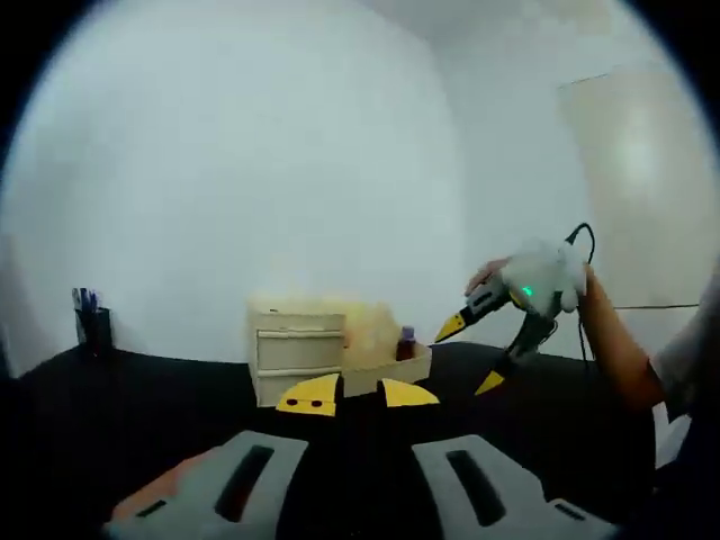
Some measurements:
Pixel (197, 212) sits 413 mm from the camera.
Pixel (205, 363) sits 395 mm from the camera.
Pixel (311, 97) sits 555 mm from the camera.
